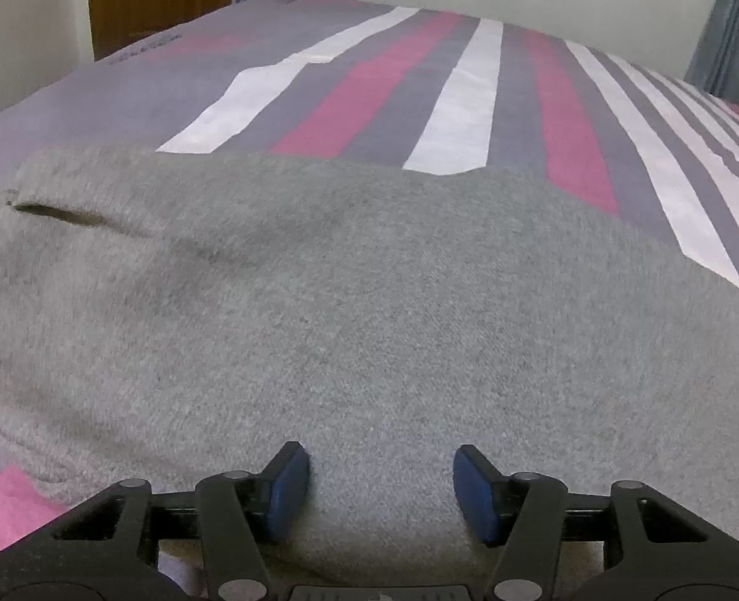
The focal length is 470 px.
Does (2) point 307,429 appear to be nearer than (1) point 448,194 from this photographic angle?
Yes

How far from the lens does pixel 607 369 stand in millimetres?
183

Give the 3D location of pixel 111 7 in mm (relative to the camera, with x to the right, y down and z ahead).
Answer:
(-1263, -1471, 1700)

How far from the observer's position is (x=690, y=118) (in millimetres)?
597

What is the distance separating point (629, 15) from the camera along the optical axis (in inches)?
54.24

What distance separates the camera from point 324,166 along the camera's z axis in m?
0.284

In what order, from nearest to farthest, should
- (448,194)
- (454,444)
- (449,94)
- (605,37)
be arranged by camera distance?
(454,444)
(448,194)
(449,94)
(605,37)

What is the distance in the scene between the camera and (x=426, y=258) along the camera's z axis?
0.749ft

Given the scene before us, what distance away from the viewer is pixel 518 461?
15.0cm

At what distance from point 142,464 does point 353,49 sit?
0.570 m

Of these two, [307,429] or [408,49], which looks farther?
[408,49]

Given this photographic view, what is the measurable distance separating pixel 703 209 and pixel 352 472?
0.385 m

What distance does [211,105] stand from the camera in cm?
37.4

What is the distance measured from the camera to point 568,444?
15.5cm

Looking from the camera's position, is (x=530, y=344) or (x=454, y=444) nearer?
(x=454, y=444)

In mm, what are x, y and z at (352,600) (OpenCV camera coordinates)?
(-3, 43, 57)

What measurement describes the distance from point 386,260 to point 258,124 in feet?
0.631

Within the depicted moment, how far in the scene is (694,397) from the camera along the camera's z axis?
17.4 cm

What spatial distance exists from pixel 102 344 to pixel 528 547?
0.566 ft

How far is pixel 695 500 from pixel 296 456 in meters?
0.153

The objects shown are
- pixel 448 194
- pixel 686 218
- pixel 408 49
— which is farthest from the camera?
pixel 408 49

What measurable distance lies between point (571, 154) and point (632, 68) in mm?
722

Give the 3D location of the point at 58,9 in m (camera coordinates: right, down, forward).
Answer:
(-1.536, -1.488, 1.588)
